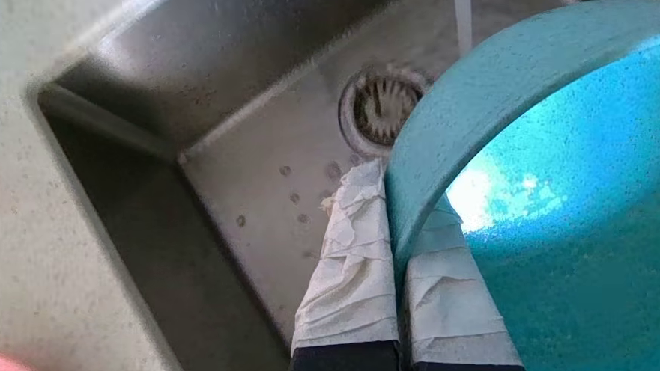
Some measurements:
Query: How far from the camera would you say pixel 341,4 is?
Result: 519 millimeters
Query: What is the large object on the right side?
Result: It is a speckled blue-green dish, such as a bowl or plate.
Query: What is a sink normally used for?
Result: Washing things with water
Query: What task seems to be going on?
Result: Rinsing a dish
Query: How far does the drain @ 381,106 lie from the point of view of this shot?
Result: 538 millimeters
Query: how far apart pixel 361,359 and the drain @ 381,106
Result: 479 millimeters
